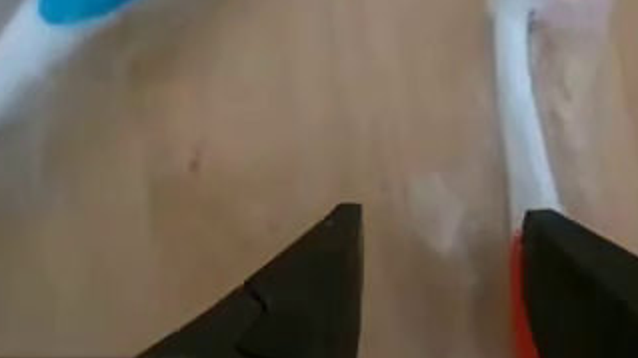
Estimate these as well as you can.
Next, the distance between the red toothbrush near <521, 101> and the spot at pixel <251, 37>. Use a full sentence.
As the crow flies, the red toothbrush near <521, 101> to the spot at pixel <251, 37> is 52mm.
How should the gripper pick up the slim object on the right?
Grip gently across its narrow width
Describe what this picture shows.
A blurry close-up shows two black gripper fingers over a light wood-coloured surface, with a thin white and red object on the right and part of a white and blue object at the top left.
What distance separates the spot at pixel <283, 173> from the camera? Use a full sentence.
The scene depth at the spot at pixel <283, 173> is 122mm.
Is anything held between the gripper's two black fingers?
No, nothing between them
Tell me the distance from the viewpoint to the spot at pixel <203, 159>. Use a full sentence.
The z-distance from the camera to the spot at pixel <203, 159> is 122mm.
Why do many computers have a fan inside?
The fan moves air to keep the parts from overheating.
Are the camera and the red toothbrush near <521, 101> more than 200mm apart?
no
